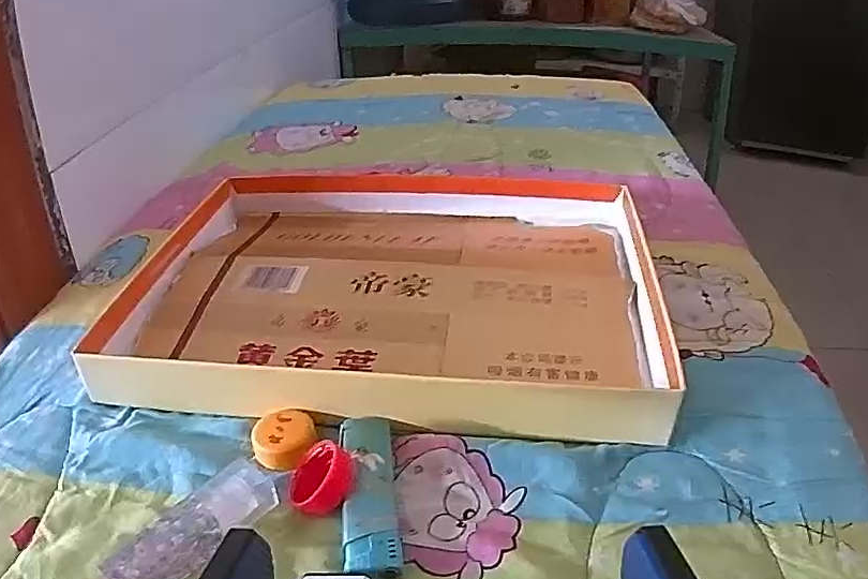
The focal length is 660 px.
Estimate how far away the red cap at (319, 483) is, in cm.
26.8
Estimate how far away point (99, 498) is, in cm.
26.4
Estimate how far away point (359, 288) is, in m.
0.38
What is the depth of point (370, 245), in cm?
43.1
